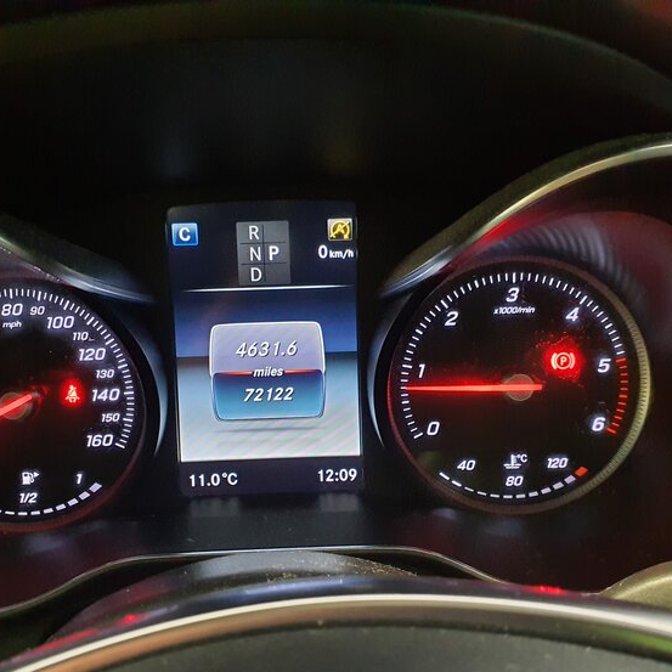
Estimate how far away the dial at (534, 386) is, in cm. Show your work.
Opposite edges: (385, 388), (652, 388)
Physical size ≈ 10.8 cm
Size in the image = 652 - 385 = 267 px
Focal length ≈ 760 px
Distance = focal length · physical size / size in the image = 760 · 10.8 / 267 = 30.7 cm
